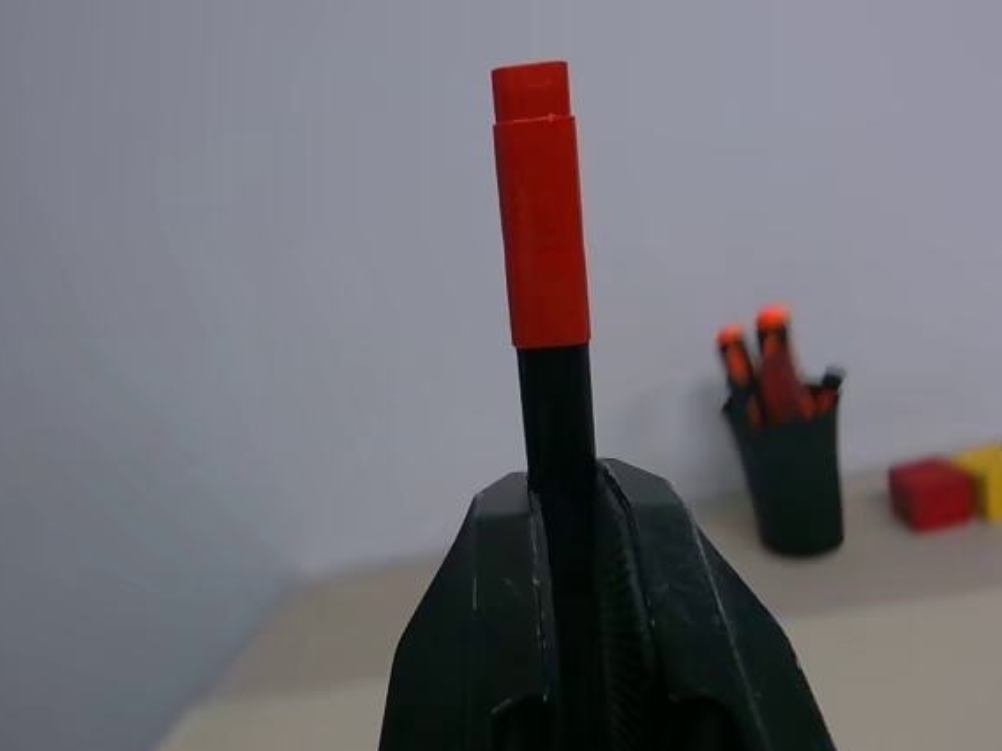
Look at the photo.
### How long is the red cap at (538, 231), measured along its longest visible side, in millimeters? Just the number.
34

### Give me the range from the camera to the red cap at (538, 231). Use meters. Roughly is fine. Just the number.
0.09

